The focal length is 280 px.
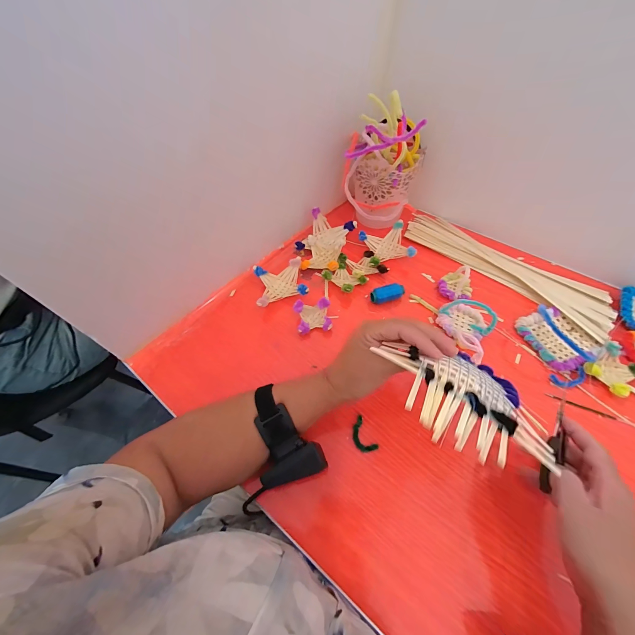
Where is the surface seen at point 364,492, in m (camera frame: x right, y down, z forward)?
(0.054, 0.198, 0.315)

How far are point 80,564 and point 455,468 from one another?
343 millimetres

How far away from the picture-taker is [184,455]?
284 mm

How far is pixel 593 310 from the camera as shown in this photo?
1.434 feet

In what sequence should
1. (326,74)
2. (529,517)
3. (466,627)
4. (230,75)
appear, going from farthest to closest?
(326,74), (230,75), (529,517), (466,627)

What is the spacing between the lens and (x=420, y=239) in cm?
53.8

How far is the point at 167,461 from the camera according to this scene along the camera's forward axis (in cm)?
27.7

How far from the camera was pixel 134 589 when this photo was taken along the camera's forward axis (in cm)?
14.9

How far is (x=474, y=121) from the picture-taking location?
1.712ft

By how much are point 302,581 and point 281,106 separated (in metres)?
0.611

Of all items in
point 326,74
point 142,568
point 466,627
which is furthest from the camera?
point 326,74

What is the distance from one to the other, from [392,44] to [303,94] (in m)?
0.187

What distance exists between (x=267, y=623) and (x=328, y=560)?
0.437 ft

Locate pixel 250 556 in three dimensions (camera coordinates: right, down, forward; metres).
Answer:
(-0.049, 0.173, 0.200)

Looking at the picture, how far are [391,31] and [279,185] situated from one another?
1.059 feet

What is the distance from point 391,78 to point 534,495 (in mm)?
683

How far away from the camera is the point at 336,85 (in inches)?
19.80

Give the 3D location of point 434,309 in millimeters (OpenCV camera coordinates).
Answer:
(191, -13, 452)

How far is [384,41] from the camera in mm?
488

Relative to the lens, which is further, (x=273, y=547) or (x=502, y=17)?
(x=502, y=17)

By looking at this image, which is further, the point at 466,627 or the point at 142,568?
the point at 466,627

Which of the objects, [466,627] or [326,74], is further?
[326,74]

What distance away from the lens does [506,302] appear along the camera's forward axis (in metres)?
0.454
